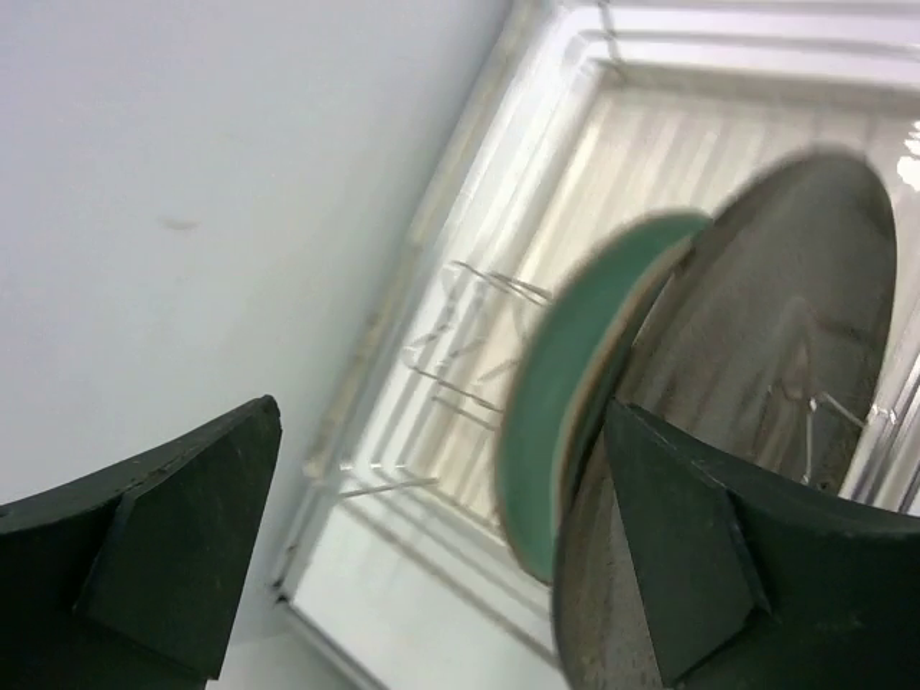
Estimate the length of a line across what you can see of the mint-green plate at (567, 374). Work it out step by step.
True size ~ 15.0 cm
Opposite edges: (506, 537), (648, 217)
Size in the image = sqrt((648 - 506)**2 + (537 - 217)**2) = 350 px
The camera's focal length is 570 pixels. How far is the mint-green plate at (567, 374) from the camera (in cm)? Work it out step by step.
Depth = focal length * true size / size in the image = 570 * 15.0 / 350 = 24.4 cm
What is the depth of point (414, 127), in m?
0.566
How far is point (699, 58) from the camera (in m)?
0.411
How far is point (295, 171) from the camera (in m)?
0.480
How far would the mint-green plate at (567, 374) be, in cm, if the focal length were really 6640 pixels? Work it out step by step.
Depth = focal length * true size / size in the image = 6640 * 15.0 / 350 = 284.6 cm
